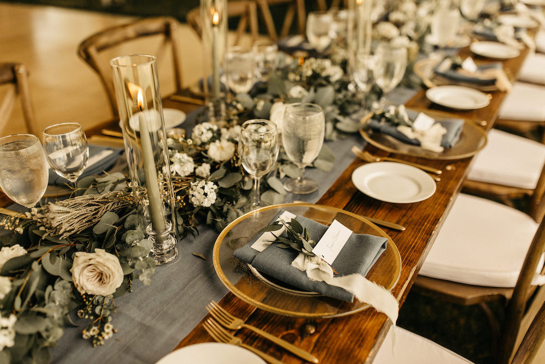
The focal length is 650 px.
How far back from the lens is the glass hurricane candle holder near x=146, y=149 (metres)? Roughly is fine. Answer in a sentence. The glass hurricane candle holder near x=146, y=149 has a depth from the camera of 1.1 m.
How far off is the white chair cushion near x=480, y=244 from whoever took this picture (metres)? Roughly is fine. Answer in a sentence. The z-distance from the camera to the white chair cushion near x=480, y=244 is 1.6 m.
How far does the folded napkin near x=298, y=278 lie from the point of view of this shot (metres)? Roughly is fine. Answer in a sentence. The folded napkin near x=298, y=278 is at a depth of 1.1 m.
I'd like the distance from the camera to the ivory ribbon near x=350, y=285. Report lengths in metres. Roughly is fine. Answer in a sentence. Measured from the camera, the ivory ribbon near x=350, y=285 is 1.0 m away.
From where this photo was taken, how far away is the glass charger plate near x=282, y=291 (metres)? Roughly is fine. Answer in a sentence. The image puts the glass charger plate near x=282, y=291 at a depth of 1.1 m.
